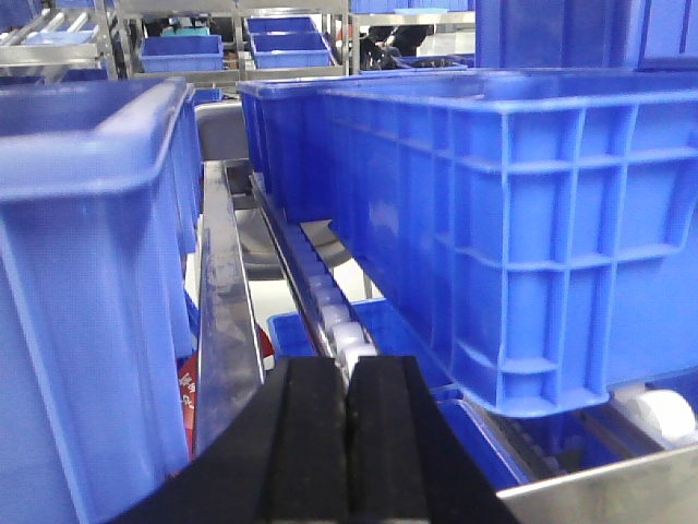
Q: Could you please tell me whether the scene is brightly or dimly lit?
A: The scene is brightly lit.
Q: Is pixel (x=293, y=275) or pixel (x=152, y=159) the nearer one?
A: Pixel (x=152, y=159).
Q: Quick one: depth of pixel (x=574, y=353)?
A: Approximately 29 cm.
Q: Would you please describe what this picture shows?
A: Large blue plastic containers stand on a metal frame with rails and small white rollers, with dark gripper fingers in the foreground and more blue containers on metal racks behind.
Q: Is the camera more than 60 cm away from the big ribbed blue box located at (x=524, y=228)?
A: No.
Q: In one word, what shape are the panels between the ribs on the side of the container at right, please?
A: Rectangular
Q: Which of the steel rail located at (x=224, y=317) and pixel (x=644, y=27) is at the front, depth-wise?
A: The steel rail located at (x=224, y=317).
